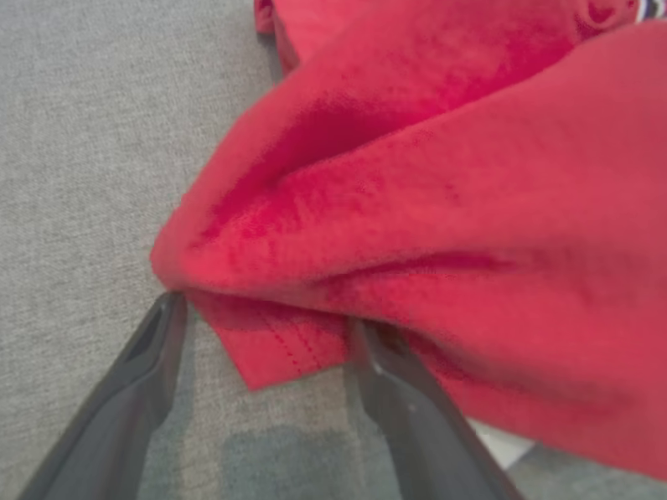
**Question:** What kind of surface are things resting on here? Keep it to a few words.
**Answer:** A grey, woven-looking fabric surface

**Question:** For my depth test, please say which of the point at <349, 126> and the point at <117, 257> is the farther object.
**Answer:** The point at <117, 257>.

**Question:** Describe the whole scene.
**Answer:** A crumpled piece of red cloth, which looks like a garment, lies in folds over a grey woven surface. Two dark gripper fingers reach in from the bottom, on either side of a stitched corner of the cloth. A bit of something pale shows from under the cloth at the lower right.

**Question:** At what distance from the camera does the point at <569, 373> appear in centimeters?
**Answer:** About 8.3 centimeters.

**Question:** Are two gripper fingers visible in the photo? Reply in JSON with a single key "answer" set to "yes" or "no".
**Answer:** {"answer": "yes"}

**Question:** What's the range from the camera to the garment seen at <535, 229> in centimeters?
**Answer:** About 8.0 centimeters.

